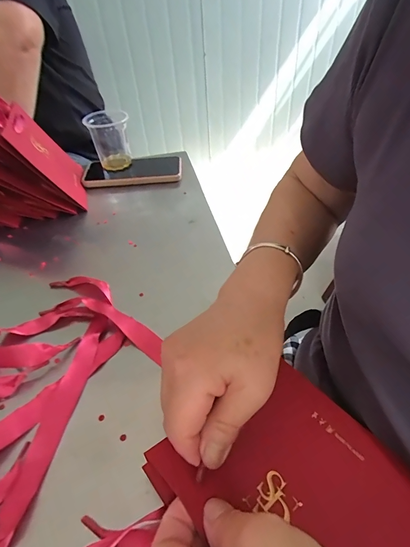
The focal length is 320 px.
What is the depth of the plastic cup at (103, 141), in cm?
54.7
